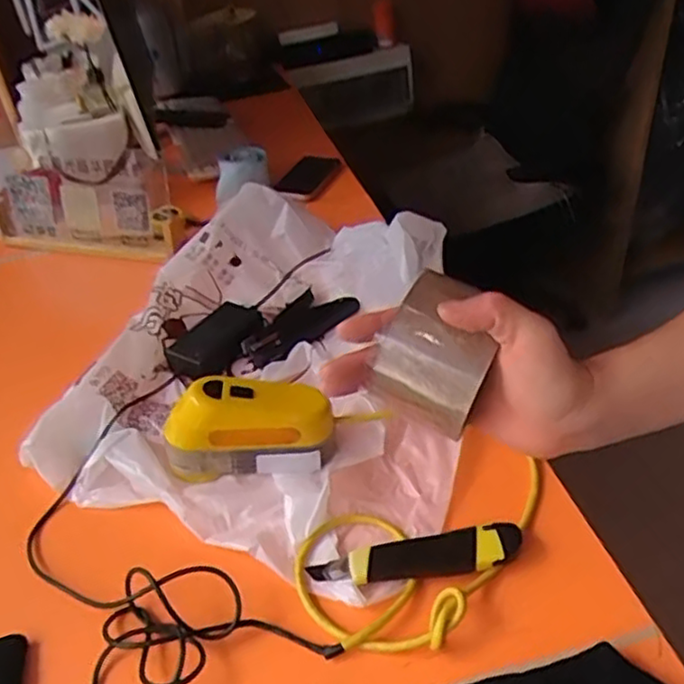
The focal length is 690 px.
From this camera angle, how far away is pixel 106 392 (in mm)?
710

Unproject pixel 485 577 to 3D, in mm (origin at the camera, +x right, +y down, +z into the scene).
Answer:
(114, 188, 552)

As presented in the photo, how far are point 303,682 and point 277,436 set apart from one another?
0.691 feet

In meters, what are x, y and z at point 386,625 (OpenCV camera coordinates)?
(0.034, 0.217, 0.528)

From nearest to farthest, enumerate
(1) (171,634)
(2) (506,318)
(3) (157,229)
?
(2) (506,318) → (1) (171,634) → (3) (157,229)

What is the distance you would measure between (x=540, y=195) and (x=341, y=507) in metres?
1.414

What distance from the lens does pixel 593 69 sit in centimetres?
174.3

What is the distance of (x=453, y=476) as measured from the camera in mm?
632

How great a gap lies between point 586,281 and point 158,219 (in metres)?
1.335

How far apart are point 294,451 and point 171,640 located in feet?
0.639

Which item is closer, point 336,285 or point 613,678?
point 613,678

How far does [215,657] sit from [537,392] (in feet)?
1.056

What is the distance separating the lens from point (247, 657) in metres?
0.517

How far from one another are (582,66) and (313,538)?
155.4 centimetres

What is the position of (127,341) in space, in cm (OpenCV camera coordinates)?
(-24.4, -0.1, 78.5)

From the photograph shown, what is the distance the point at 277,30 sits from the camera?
6.079ft

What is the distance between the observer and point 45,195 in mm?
1033

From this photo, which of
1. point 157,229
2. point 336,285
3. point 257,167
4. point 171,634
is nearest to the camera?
point 171,634

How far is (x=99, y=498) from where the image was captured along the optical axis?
643mm

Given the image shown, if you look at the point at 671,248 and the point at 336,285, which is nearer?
the point at 336,285

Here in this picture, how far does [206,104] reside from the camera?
1556 millimetres

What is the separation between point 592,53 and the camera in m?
1.723
